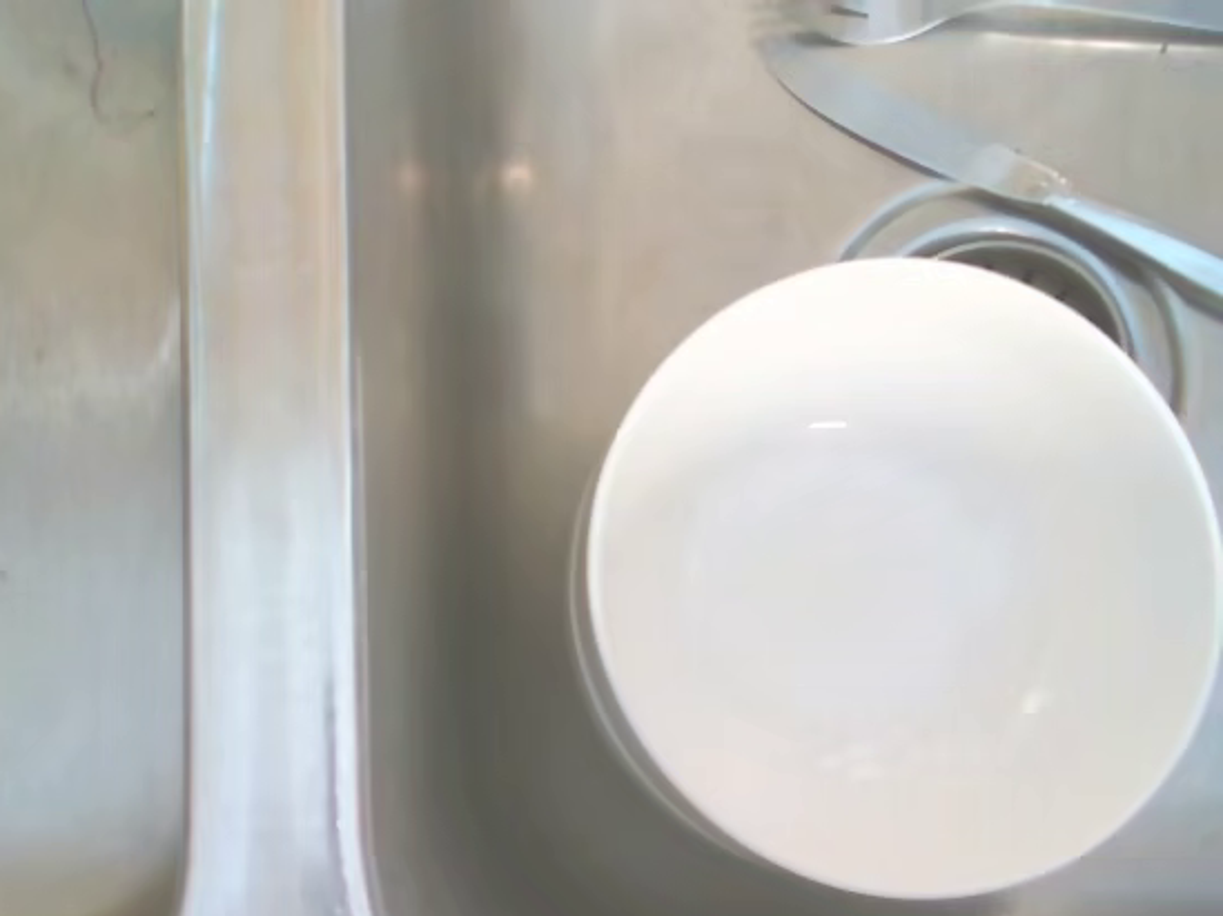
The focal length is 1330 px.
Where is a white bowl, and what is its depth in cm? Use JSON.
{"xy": [901, 580], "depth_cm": 33.7}
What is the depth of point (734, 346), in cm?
32.1
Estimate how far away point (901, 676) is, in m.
0.335
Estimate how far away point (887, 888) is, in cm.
31.6
